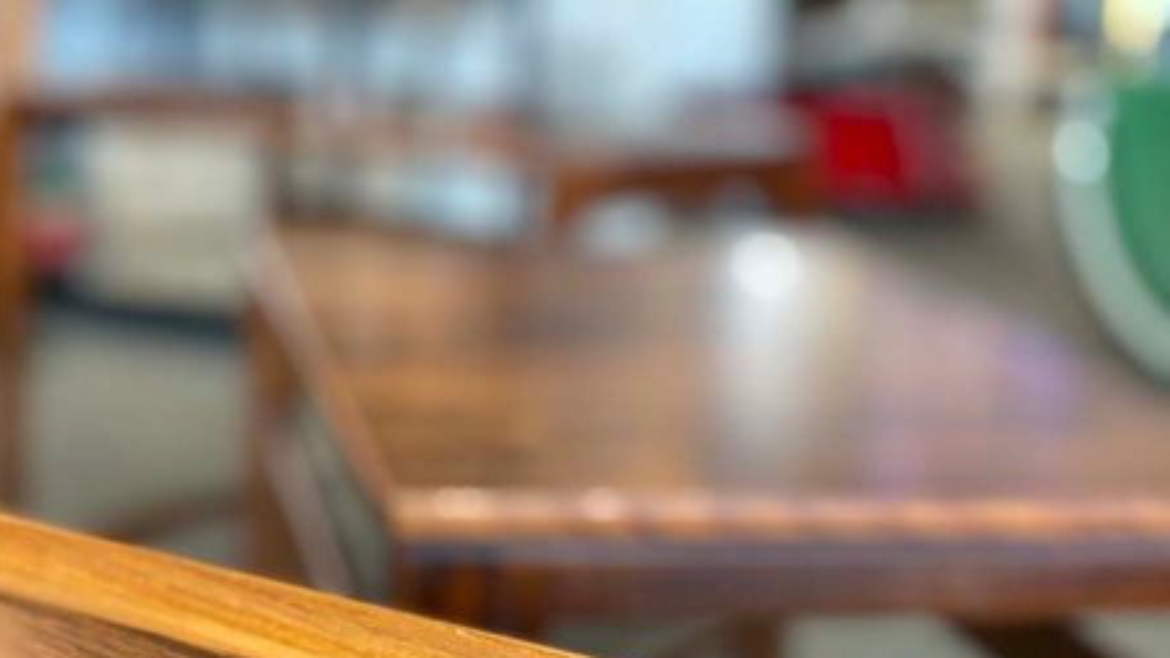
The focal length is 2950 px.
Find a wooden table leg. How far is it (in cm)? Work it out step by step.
Pixel: (1, 304)
Edge pixels: (1, 121), (11, 502)
Size in pixels = √((11 - 1)² + (502 - 121)²) = 381 px
Real size ≈ 61.5 cm
Depth = focal length · real size / size in pixels = 2950 · 61.5 / 381 = 476.2 cm
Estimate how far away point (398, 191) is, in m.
6.079
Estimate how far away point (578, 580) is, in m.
3.028
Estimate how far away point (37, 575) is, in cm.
255.5
